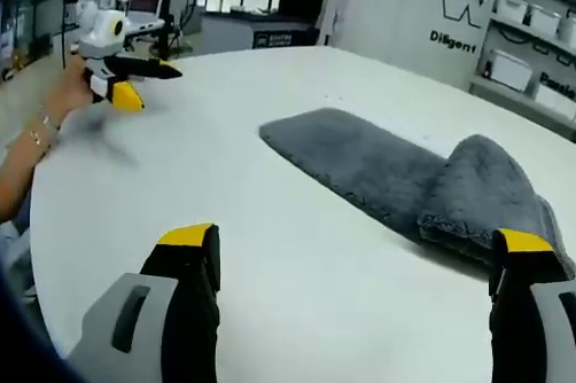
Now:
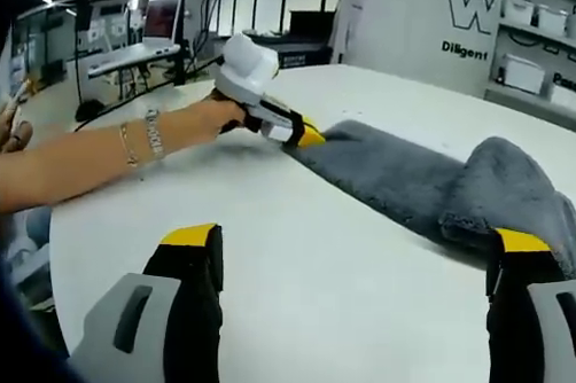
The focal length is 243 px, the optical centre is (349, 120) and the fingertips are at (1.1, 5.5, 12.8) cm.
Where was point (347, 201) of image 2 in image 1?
[325, 194]
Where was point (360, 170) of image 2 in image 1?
[340, 162]
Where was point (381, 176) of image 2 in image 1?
[361, 169]
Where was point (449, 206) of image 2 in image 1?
[428, 207]
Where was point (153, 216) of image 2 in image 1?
[134, 202]
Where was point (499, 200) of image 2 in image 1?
[480, 201]
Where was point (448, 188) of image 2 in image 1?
[428, 186]
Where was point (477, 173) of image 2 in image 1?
[459, 172]
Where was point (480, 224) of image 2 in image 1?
[460, 227]
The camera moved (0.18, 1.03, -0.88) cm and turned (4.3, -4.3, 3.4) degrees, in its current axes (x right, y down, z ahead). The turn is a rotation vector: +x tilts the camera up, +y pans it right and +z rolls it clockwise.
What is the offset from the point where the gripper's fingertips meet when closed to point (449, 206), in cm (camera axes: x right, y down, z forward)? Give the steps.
In image 1: (428, 207)
Lens distortion: too large to triangulate
Depth ~ 21.4 cm
Right of the camera ~ 9.8 cm
Down from the camera ~ 8.5 cm
From the fingertips = (right, down, depth) - fingertips = (9.8, 8.5, 21.4) - (1.1, 5.5, 12.8) = (8.7, 3.0, 8.6) cm
Between the fingers? no
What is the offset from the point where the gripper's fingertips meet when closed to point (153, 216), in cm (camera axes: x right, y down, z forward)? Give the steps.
In image 1: (134, 202)
Lens distortion: too large to triangulate
Depth ~ 17.9 cm
Right of the camera ~ -20.7 cm
Down from the camera ~ 10.1 cm
From the fingertips = (right, down, depth) - fingertips = (-20.7, 10.1, 17.9) - (1.1, 5.5, 12.8) = (-21.8, 4.6, 5.1) cm
Between the fingers? no
